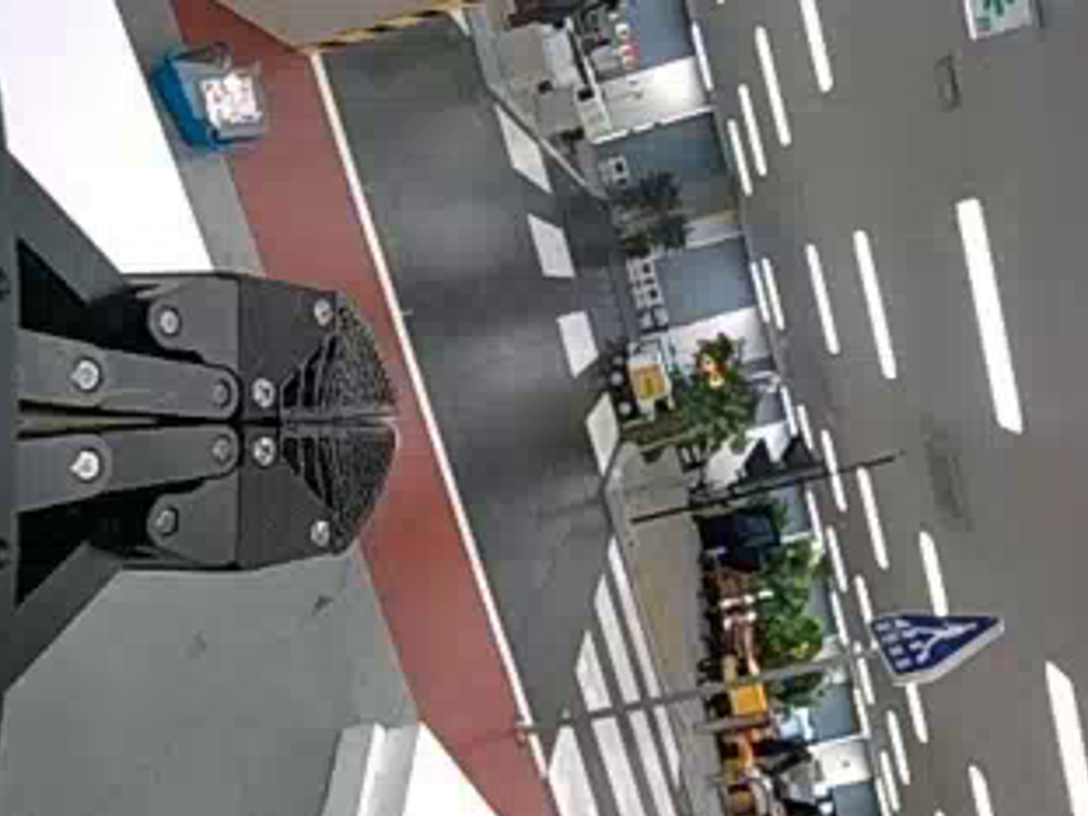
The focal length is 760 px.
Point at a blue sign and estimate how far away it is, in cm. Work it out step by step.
Location: (900, 632)
Edge pixels: (879, 649), (981, 649)
Apparent span = 981 - 879 = 102 px
Physical span ≈ 37.9 cm
Distance from the camera = focal length × physical span / apparent span = 760 × 37.9 / 102 = 282.4 cm
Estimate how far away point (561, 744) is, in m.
3.783
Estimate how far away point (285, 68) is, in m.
2.698
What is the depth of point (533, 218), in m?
7.017
